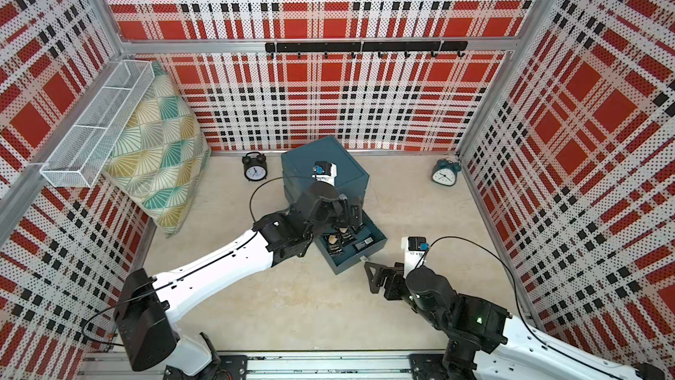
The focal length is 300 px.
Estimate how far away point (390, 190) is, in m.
1.110
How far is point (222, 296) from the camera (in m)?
0.884
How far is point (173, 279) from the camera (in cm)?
44.3
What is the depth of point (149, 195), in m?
0.890
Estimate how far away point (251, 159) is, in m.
1.106
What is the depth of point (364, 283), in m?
0.900
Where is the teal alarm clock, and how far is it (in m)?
(446, 171), 1.092 m
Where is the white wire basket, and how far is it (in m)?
(83, 153), 0.708 m
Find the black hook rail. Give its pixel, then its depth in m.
(407, 47), 0.903 m
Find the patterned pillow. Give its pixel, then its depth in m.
(157, 159), 0.869 m
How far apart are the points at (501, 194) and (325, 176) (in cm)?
74.8
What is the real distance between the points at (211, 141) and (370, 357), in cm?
96.3
